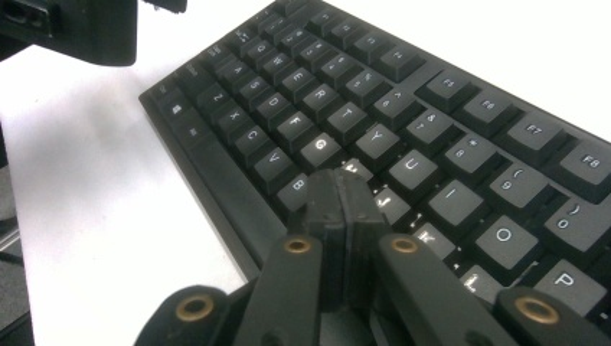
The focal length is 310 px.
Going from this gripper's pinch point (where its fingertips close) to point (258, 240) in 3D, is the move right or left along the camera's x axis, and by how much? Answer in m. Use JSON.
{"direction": "left", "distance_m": 0.026}

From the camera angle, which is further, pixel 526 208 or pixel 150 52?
pixel 150 52

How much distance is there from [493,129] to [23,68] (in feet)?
1.199

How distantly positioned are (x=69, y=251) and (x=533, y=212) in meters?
0.207

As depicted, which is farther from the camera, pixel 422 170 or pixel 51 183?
pixel 51 183

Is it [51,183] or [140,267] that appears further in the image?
[51,183]

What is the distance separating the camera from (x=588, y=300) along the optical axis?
0.084 metres

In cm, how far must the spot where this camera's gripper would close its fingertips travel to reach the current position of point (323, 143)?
2.9

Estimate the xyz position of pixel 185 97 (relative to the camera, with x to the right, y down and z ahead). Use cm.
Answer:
(-6.8, -4.3, 17.8)

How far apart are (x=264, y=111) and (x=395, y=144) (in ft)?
0.213

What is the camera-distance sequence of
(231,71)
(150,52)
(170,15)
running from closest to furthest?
(231,71) → (150,52) → (170,15)

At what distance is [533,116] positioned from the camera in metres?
0.116

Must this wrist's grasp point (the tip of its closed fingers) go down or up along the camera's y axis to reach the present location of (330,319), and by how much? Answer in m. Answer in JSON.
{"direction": "down", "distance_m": 0.032}

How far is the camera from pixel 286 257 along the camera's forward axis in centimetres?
6.5

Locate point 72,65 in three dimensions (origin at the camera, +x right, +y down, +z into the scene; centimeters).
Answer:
(-19.5, -9.0, 26.0)

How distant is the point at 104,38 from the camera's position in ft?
0.309

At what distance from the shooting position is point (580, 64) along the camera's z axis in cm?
15.1

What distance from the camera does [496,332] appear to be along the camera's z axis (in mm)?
47

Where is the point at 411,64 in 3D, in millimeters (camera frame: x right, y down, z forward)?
(50, -51, 146)

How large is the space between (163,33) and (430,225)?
256 mm

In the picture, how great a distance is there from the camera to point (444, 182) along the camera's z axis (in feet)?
0.375

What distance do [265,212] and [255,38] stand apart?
117 mm

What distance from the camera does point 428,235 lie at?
10.4 cm

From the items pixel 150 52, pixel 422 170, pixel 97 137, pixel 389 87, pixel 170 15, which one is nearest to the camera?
pixel 422 170

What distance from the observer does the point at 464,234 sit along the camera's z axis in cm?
10.3

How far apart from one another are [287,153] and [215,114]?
0.049 meters

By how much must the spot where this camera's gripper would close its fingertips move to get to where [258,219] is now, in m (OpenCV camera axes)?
(-0.027, 0.012, 0.013)
